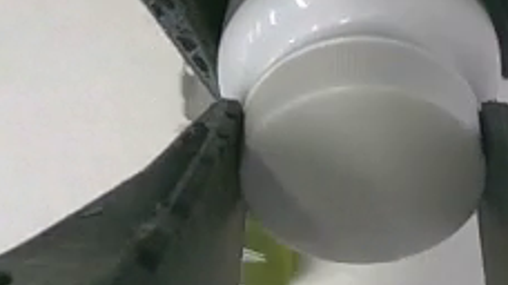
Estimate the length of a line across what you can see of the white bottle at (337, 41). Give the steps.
Real size ≈ 4.6 cm
Opposite edges: (223, 41), (495, 41)
Apparent size = 495 − 223 = 272 px
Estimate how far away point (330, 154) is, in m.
0.130
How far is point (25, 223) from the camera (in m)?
0.329
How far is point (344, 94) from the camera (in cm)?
12.6
